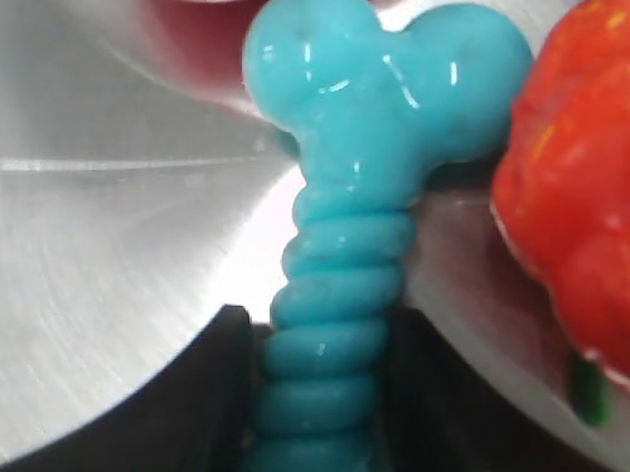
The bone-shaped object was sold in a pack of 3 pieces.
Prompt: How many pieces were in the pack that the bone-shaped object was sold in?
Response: The pack had 3 pieces in it.

Prompt: Would you say the spot @ 54,174 sits under 25 cm away from the camera? (yes/no)
Response: Yes

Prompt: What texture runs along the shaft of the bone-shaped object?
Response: Raised rounded ridges

Prompt: How far do you reckon the spot @ 54,174 is from the orange-red bumpy fruit @ 611,196?
Response: 11 cm

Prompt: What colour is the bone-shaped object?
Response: The bone-shaped object is turquoise.

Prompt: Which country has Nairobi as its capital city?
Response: Nairobi is the capital city of Kenya.

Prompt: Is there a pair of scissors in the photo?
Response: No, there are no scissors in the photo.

